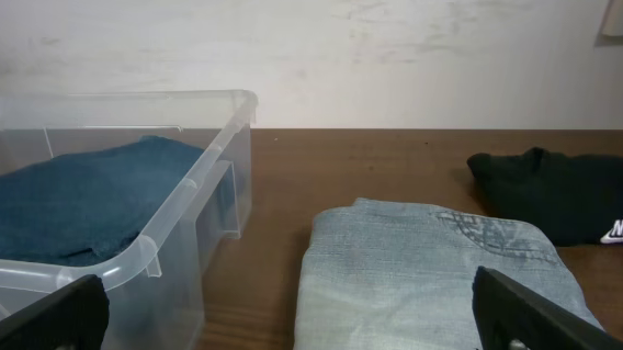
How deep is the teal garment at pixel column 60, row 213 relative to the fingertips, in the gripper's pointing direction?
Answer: 21.2cm
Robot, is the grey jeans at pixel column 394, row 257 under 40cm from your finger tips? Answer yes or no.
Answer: Yes
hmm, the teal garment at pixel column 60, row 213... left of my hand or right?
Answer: Left
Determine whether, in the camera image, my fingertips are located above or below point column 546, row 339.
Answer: Above
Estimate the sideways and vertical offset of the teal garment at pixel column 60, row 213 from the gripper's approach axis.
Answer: 20.5cm to the left, 11.1cm down
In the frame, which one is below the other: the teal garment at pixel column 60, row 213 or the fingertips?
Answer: The fingertips
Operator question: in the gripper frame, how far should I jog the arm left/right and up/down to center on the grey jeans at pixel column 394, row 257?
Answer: 9.0cm to the right, 10.7cm down
